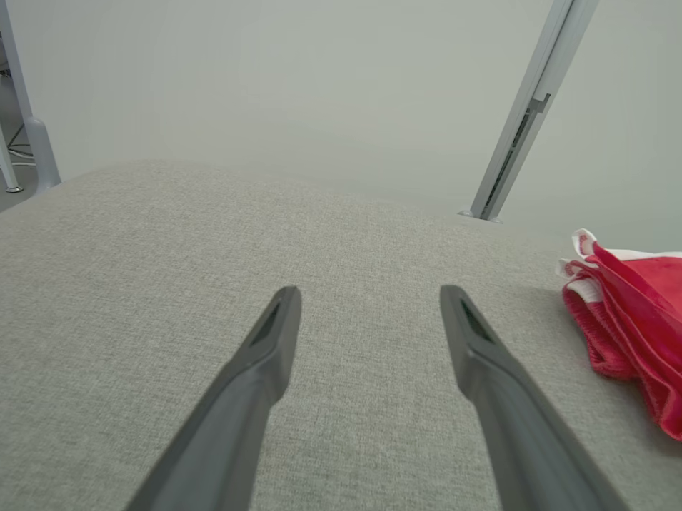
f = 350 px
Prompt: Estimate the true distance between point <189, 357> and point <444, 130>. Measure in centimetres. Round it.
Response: about 63cm

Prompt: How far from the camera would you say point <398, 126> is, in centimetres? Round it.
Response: about 68cm

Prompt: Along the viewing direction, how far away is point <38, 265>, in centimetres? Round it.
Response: about 25cm

